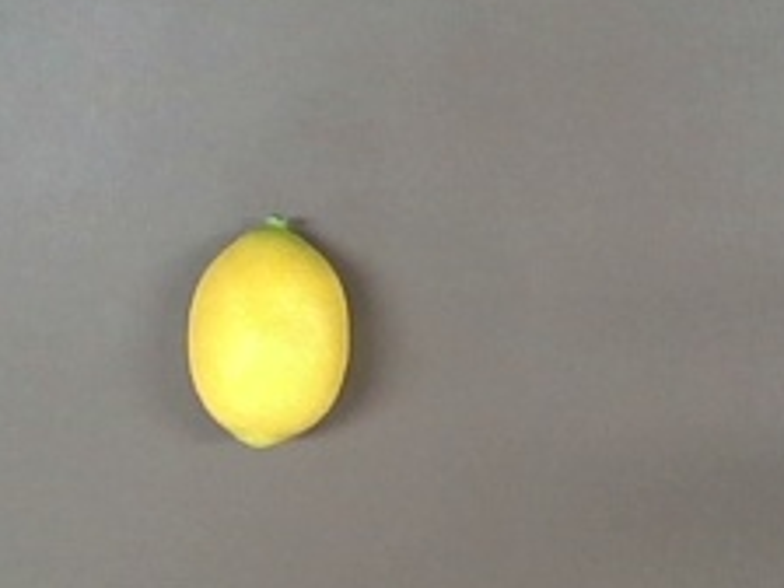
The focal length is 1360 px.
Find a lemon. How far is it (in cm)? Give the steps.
Location: (267, 334)
Opposite edges: (269, 222), (269, 446)
Span in the image = 446 - 222 = 224 px
Real span ≈ 8.7 cm
Distance = focal length × real span / span in the image = 1360 × 8.7 / 224 = 52.8 cm
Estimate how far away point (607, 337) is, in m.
0.56
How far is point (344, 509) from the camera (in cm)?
56.9
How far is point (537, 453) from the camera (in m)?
0.57
